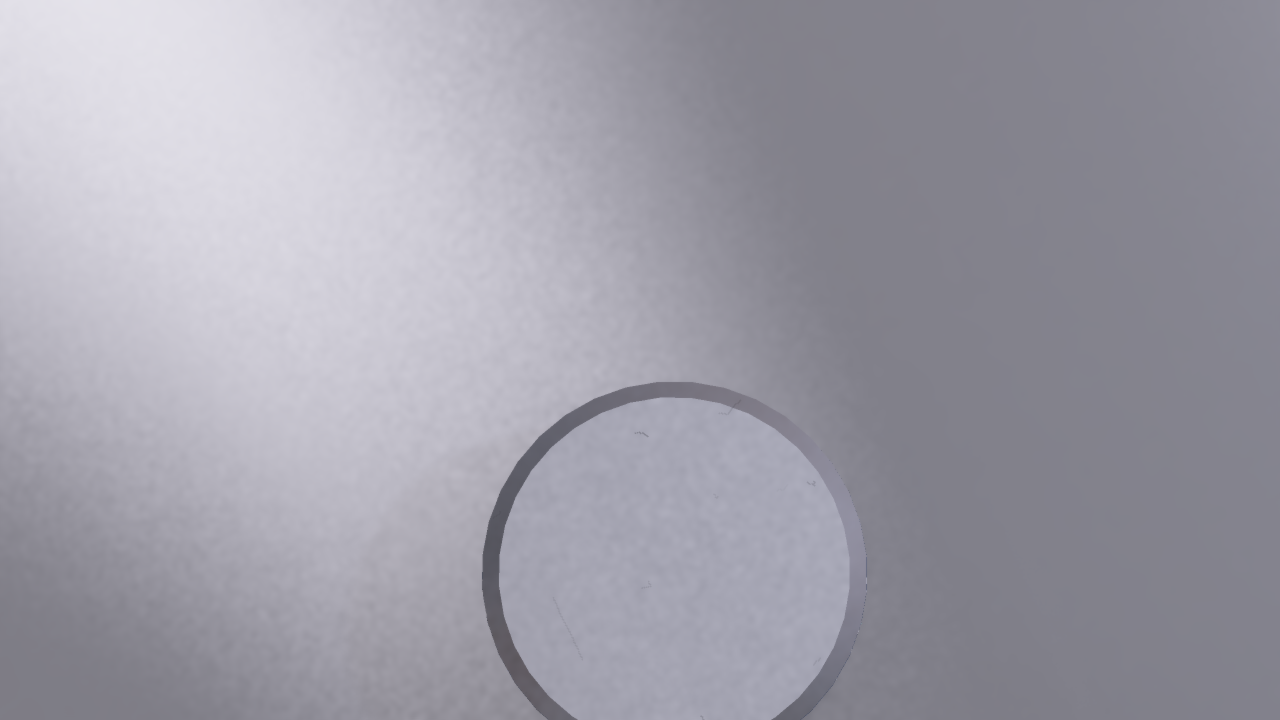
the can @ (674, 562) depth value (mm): 624
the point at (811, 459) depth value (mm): 627
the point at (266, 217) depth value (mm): 671
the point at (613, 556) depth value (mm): 624
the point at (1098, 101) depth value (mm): 671
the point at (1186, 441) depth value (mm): 660
